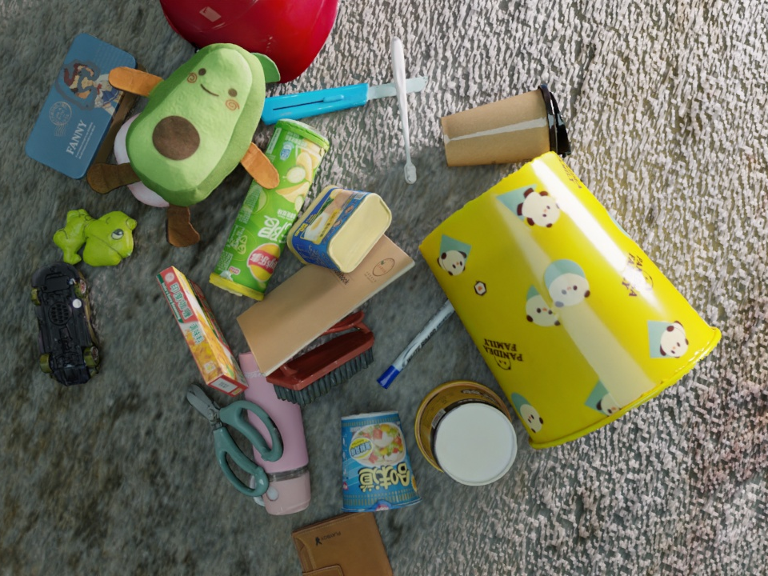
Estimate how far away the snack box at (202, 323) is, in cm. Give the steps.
Opposite edges: (168, 267), (233, 396)
Real size across the view ≈ 17.2 cm
Apparent size = √((233 − 168)² + (396 − 267)²) = 144 px
Focal length ≈ 730 px
Depth = focal length × real size ÷ apparent size = 730 × 17.2 ÷ 144 = 87.2 cm
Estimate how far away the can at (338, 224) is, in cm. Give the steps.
Opposite edges: (368, 191), (309, 263)
Real size across the view ≈ 11.0 cm
Apparent size = √((368 − 309)² + (263 − 191)²) = 93 px
Depth = focal length × real size ÷ apparent size = 730 × 11.0 ÷ 93 = 86.3 cm
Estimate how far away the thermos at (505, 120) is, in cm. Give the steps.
Opposite edges: (443, 140), (563, 121)
Real size across the view ≈ 14.5 cm
Apparent size = √((563 − 443)² + (140 − 121)²) = 121 px
Depth = focal length × real size ÷ apparent size = 730 × 14.5 ÷ 121 = 87.5 cm
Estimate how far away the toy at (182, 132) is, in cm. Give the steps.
Opposite edges: (196, 51), (196, 243)
Real size across the view ≈ 22.0 cm
Apparent size = 243 − 51 = 192 px
Depth = focal length × real size ÷ apparent size = 730 × 22.0 ÷ 192 = 83.6 cm
